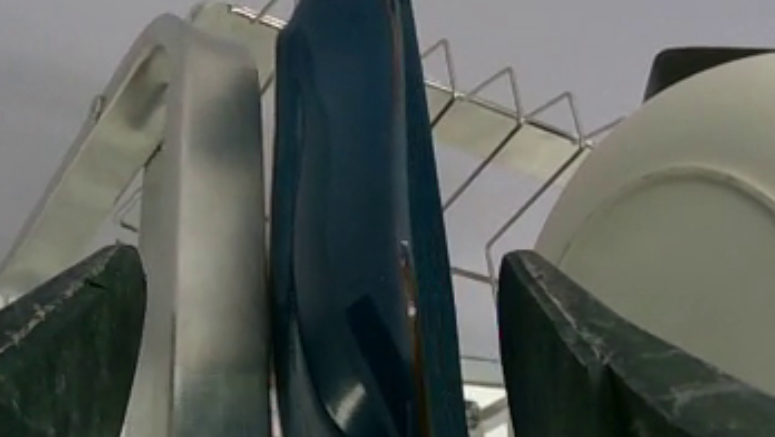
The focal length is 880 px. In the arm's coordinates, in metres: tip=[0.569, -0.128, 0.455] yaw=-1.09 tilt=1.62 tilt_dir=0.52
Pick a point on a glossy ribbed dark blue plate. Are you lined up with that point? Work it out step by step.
Glossy ribbed dark blue plate: pixel (361, 293)
Where the gripper would land if it went straight down: (317, 267)
Offset right in the picture ≈ 0.005 m
Offset up in the picture ≈ -0.007 m
Picture right, in the arm's axes = (cos(yaw), sin(yaw)) = (cos(-1.09), sin(-1.09)) = (0.462, -0.887)
Picture up, in the arm's axes = (-sin(yaw), cos(yaw)) = (0.887, 0.462)
Move = offset right × picture right + offset up × picture up = 0.005 × (0.462, -0.887) + (-0.007) × (0.887, 0.462) = (-0.004, -0.008) m
Target = tip + move = (0.569, -0.128) + (-0.004, -0.008) = (0.565, -0.136) m
Length of the move = √((-0.004)² + (-0.008)²) = 0.009 m
Lined up (within 0.02 m)? 0.009 < 0.02, so yes
